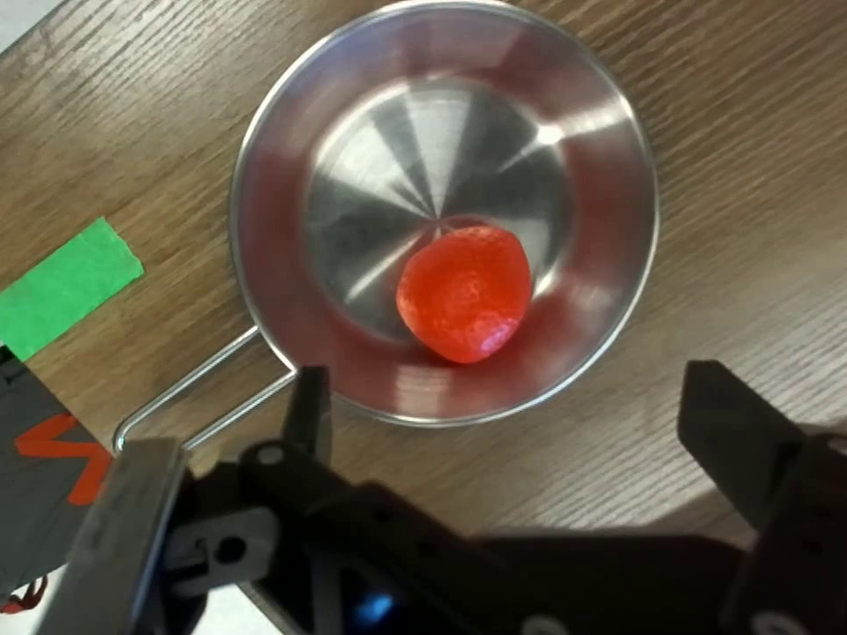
For my lab report, what is the width of the red ball?
A. 8.4 cm B. 1.9 cm C. 3.1 cm D. 5.1 cm
D. 5.1 cm
Distance of the frying pan from the lens?
A. 11.8 cm B. 45.8 cm C. 90.3 cm D. 23.2 cm
D. 23.2 cm
